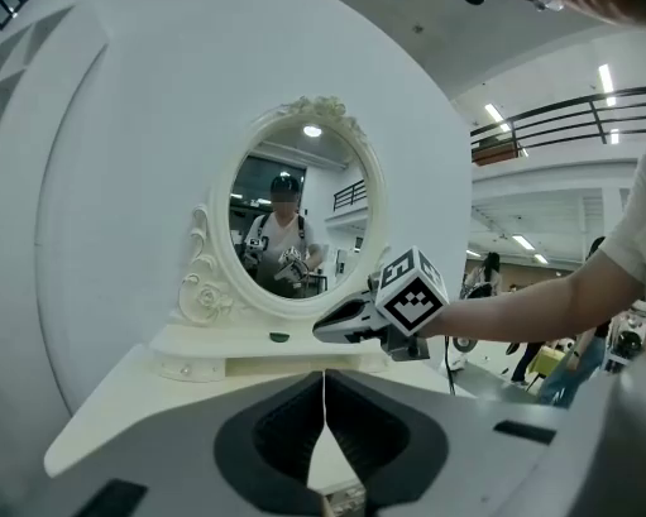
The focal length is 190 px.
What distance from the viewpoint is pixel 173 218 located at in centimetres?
45.9

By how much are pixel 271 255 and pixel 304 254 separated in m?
0.103

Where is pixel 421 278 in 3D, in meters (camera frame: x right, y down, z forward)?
(0.107, 0.021, 0.192)

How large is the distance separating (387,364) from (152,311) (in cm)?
75.2

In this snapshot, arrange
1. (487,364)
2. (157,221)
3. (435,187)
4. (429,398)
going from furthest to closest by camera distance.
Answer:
(487,364) → (435,187) → (157,221) → (429,398)

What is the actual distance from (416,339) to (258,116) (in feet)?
2.211

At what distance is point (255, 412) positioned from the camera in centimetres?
5.7

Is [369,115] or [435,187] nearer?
[369,115]

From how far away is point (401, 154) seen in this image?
69.4 cm

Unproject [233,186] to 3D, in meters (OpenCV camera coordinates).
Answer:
(-0.252, -0.207, 0.499)

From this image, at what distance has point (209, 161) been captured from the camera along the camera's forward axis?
47.8 cm

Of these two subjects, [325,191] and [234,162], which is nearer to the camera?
[234,162]

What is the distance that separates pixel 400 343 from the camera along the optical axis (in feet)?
0.748

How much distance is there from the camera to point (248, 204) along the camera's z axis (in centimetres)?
52.5

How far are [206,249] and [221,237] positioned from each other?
53 millimetres

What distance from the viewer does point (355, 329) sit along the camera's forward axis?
246mm

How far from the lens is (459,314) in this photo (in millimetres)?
230

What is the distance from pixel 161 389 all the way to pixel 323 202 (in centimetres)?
67.8

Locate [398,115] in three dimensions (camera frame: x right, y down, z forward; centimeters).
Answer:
(31.9, -61.3, 68.9)

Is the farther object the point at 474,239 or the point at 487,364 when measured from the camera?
the point at 474,239

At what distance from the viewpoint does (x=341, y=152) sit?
2.043ft

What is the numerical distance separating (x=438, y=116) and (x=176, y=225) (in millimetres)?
1249

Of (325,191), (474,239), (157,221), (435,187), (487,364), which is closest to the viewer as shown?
(157,221)
